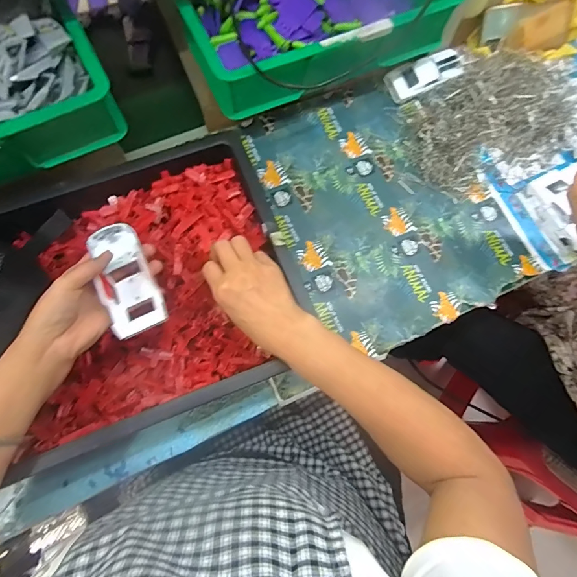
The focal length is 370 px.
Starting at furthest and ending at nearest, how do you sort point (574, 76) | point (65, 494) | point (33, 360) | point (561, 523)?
point (561, 523) → point (574, 76) → point (65, 494) → point (33, 360)

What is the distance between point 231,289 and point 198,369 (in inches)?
5.52

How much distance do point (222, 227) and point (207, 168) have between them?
0.091m

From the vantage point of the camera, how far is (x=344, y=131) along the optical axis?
0.604 m

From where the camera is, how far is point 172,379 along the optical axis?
462 millimetres

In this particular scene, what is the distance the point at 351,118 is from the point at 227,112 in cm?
21.3

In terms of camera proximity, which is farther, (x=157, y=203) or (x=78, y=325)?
(x=157, y=203)

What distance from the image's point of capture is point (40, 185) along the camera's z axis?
18.01 inches

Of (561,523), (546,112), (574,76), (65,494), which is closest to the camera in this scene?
(65,494)

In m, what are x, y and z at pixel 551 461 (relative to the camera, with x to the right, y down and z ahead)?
(0.481, 0.317, 0.678)

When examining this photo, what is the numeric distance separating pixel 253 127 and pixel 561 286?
651 mm

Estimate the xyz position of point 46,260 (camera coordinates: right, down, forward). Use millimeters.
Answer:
(-316, -36, 484)

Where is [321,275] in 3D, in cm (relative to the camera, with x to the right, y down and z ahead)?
(4.7, -1.8, 53.2)

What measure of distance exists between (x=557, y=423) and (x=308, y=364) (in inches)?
23.15

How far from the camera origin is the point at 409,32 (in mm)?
503

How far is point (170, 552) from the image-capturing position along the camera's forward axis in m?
0.241

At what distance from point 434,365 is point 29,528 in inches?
44.16

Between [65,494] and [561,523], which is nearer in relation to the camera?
[65,494]

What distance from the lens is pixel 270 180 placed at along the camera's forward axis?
1.887 feet

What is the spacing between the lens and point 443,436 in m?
0.347

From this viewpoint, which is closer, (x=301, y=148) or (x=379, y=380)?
(x=379, y=380)

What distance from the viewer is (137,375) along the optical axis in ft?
1.519

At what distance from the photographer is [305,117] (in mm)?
601
